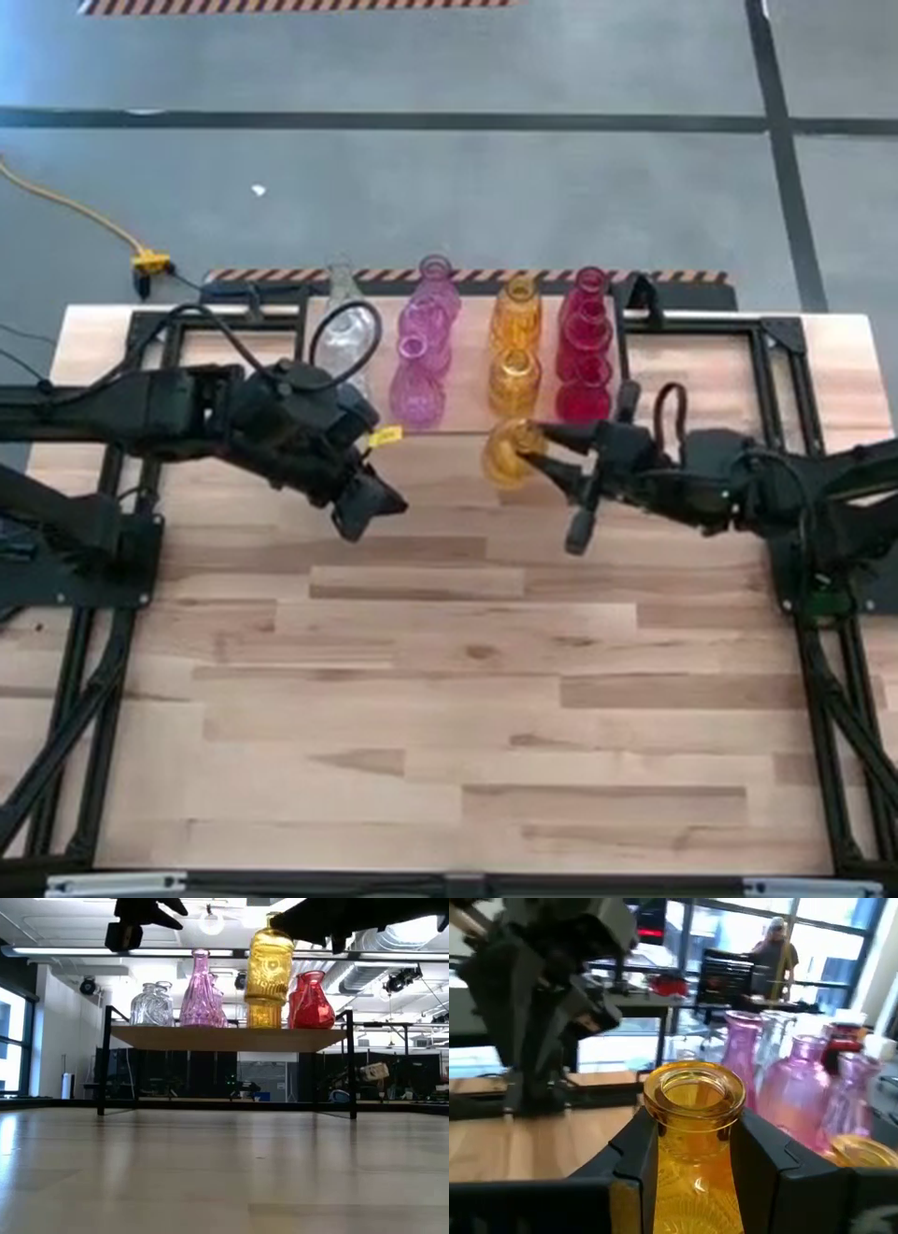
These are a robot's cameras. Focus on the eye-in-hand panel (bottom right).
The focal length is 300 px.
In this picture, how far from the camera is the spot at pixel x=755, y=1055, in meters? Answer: 0.261 meters
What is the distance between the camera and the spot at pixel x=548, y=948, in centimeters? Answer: 22.8 centimeters
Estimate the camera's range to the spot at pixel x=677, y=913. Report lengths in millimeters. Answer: 3580 millimeters
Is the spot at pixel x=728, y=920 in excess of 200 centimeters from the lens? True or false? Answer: True
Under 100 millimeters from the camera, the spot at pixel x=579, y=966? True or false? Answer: False
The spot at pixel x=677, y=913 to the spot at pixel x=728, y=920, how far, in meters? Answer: 0.637 meters
